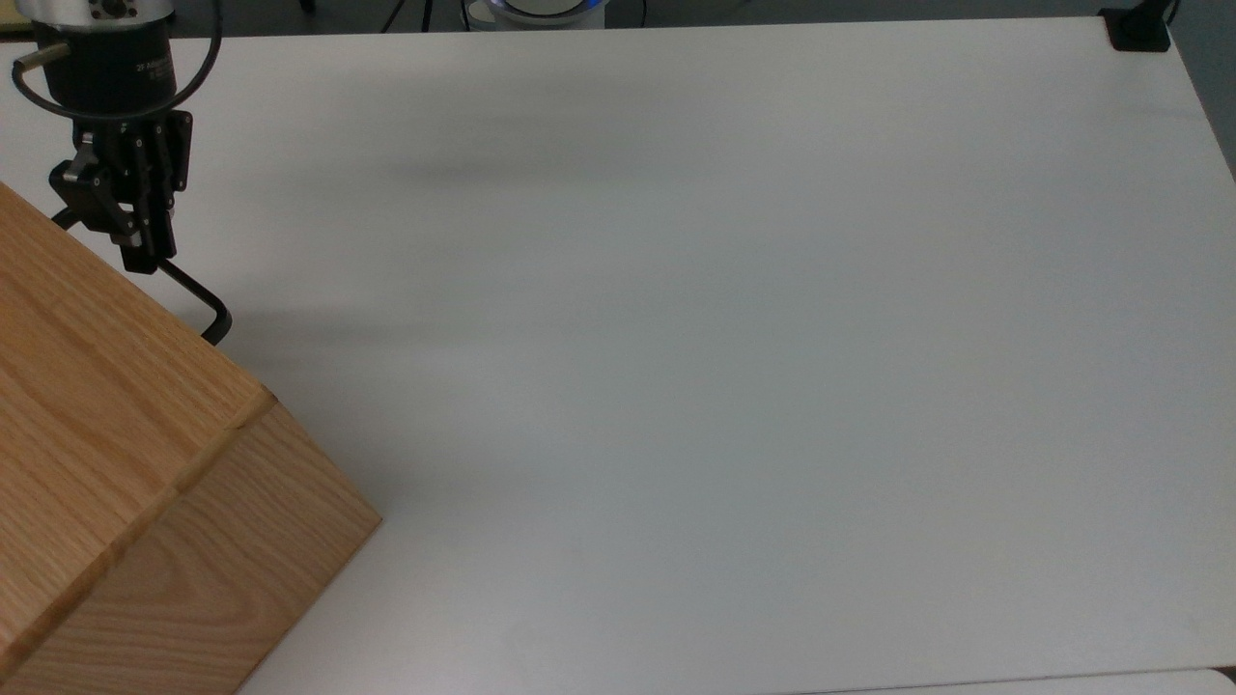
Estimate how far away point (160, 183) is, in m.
0.617
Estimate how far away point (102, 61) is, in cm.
52.3
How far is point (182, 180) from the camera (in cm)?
64.5
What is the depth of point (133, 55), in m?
0.532
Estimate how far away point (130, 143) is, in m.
0.569
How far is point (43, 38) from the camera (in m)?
0.518
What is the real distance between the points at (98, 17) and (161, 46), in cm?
4.6
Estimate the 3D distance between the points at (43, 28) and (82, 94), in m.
0.047
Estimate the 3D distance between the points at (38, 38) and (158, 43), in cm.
6.5
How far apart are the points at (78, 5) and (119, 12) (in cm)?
2.1
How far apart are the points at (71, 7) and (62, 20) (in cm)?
1.1
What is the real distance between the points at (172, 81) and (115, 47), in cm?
4.7
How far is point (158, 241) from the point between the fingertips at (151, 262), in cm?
1.6
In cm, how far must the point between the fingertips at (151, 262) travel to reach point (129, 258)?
2.8
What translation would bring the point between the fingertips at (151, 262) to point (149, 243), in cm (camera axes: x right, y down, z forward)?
1.3, -1.1, -2.7
